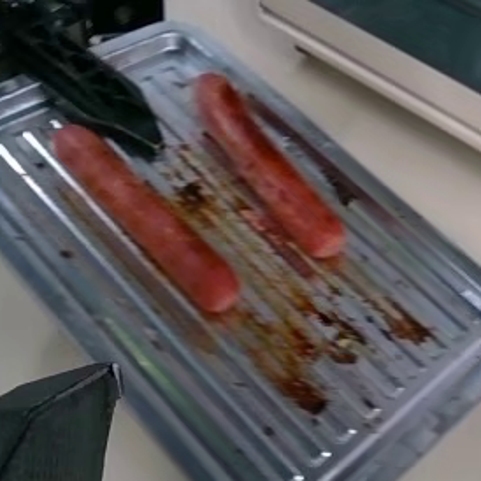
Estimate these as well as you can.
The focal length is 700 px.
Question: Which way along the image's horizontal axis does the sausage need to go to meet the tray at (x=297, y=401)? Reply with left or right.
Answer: right

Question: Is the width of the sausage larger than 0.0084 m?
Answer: Yep.

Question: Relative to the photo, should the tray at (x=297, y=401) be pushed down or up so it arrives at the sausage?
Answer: up

